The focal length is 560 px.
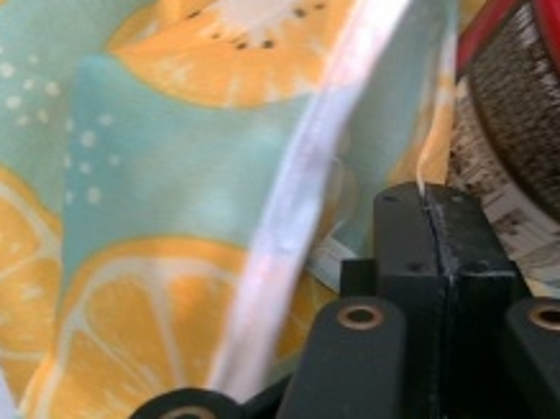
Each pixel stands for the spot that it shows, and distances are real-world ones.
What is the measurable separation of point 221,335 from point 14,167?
0.147ft

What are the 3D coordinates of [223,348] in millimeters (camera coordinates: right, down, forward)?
(-8, 20, 82)

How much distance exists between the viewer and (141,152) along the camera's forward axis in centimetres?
9.0

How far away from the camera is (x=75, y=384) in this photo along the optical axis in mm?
88

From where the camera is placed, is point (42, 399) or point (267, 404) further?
point (42, 399)

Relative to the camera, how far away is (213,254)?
8.3 centimetres

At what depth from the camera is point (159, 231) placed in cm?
8.8

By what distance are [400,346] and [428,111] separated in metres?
0.05

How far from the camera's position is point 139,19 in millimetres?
122

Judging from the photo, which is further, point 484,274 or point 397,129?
point 397,129

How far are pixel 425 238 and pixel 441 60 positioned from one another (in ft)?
0.11

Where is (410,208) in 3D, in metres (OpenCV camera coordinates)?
(0.022, 0.000, 0.091)

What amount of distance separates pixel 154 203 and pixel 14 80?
4.2 cm

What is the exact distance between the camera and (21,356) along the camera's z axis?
9.4cm

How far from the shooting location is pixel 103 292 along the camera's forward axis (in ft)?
0.29

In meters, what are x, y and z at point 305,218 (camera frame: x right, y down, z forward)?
(0.004, 0.001, 0.083)

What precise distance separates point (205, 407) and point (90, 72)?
0.187 ft

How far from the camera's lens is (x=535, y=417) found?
6.3 centimetres

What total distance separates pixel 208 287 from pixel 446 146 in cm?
4.9

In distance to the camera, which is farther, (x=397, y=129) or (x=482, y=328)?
(x=397, y=129)

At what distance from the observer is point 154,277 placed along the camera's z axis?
8.9 cm
